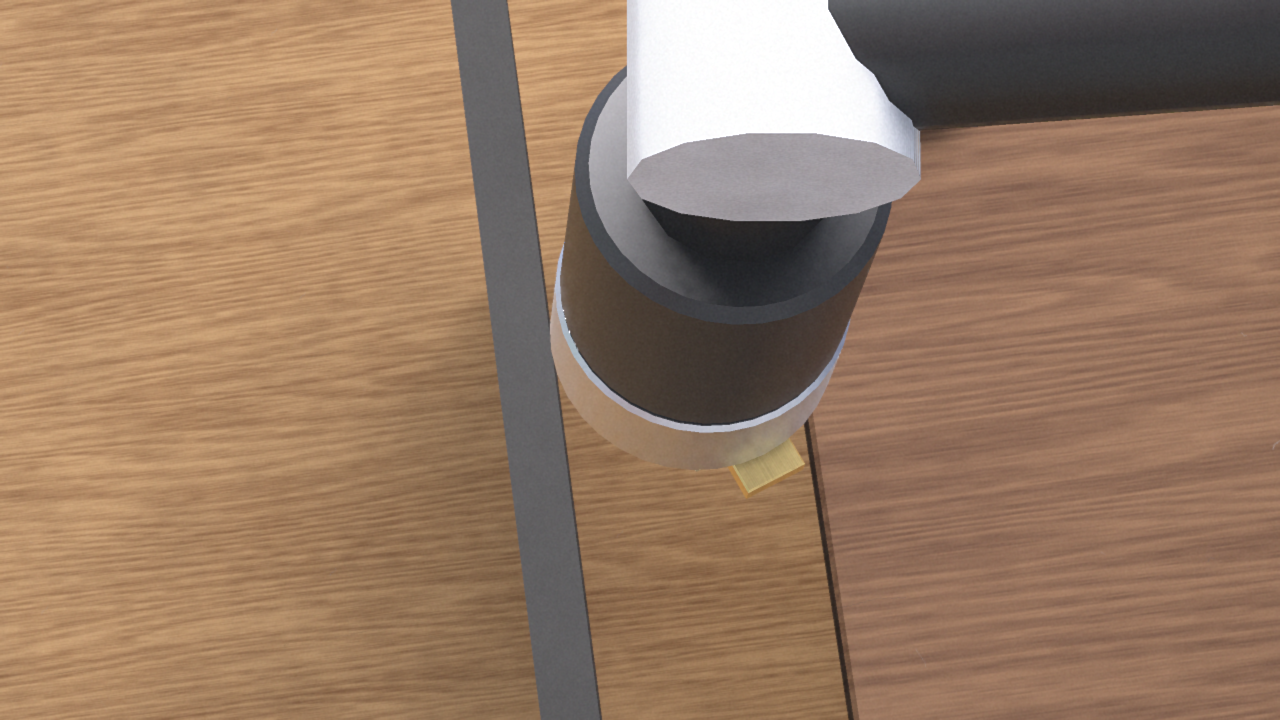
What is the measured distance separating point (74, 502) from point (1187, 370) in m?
0.890

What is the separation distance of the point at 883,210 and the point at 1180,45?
126 mm

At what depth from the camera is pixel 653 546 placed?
1839mm

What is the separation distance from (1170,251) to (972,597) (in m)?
0.163

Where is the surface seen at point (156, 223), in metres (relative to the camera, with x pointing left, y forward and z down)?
(0.311, 1.892, -0.088)

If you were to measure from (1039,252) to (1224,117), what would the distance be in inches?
3.78

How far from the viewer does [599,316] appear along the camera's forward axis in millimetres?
685

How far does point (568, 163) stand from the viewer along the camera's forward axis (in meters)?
1.901

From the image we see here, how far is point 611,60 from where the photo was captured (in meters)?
1.918

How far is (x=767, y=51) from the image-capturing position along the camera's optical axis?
1.848 ft

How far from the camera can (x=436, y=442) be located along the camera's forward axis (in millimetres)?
1856

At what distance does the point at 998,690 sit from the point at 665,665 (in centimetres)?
69.3

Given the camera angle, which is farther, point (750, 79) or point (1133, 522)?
point (1133, 522)

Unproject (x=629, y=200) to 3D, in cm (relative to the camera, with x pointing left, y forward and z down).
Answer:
(0.2, 65.6, -3.6)

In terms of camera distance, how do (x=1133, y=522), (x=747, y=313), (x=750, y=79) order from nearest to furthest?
(x=750, y=79) → (x=747, y=313) → (x=1133, y=522)

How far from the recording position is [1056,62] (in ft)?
1.823

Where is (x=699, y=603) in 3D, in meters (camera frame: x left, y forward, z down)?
(-0.037, 1.830, 0.151)

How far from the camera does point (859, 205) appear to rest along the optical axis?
23.79 inches

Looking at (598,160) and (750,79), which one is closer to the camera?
(750,79)

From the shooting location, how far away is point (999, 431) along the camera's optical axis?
1166mm

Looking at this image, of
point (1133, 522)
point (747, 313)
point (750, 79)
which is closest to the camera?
point (750, 79)

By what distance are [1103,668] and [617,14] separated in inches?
34.58

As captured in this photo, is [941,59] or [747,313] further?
[747,313]
